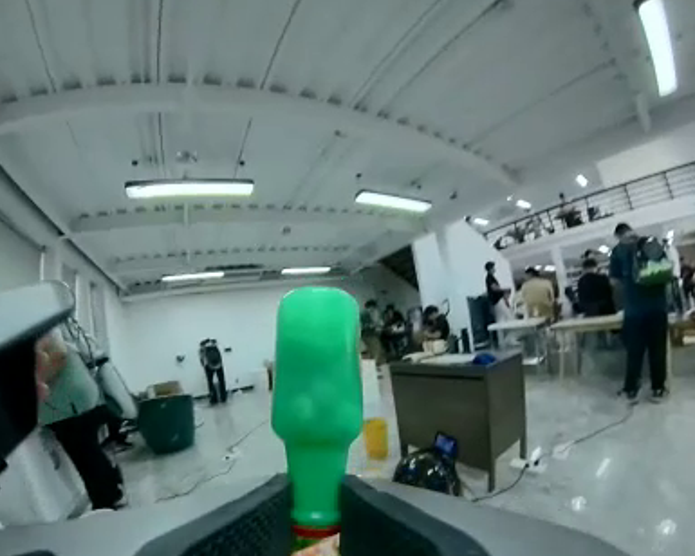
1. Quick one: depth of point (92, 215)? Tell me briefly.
Looks like 2.53m.
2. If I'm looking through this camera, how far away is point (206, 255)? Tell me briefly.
About 4.74m from the camera.
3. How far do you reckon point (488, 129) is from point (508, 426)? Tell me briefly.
About 2.86m apart.
